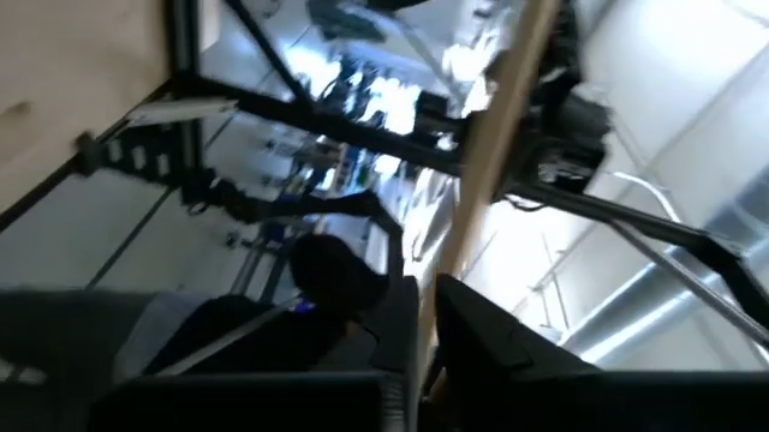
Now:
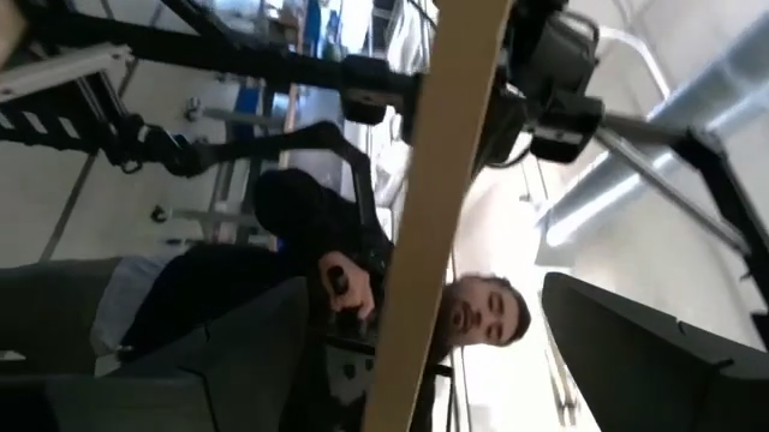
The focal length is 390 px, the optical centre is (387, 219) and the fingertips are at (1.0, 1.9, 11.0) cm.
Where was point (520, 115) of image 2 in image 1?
[542, 145]
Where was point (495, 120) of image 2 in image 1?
[522, 145]
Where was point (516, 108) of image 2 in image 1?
[538, 140]
